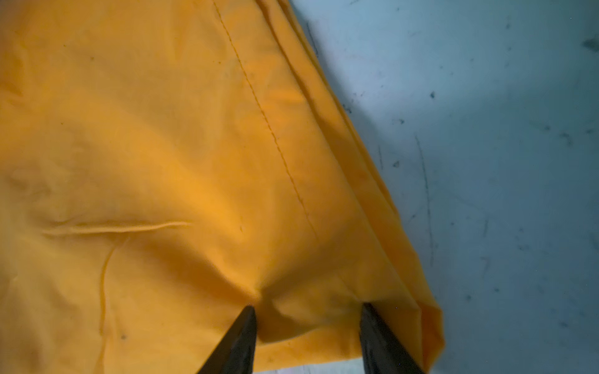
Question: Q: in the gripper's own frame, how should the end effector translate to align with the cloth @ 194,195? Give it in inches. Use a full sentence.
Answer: Relative to where the gripper currently aims, the cloth @ 194,195 lies 2.1 inches to the left and 1.6 inches up.

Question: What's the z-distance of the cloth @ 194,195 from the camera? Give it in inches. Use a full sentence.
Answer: The cloth @ 194,195 has a depth from the camera of 4.1 inches.

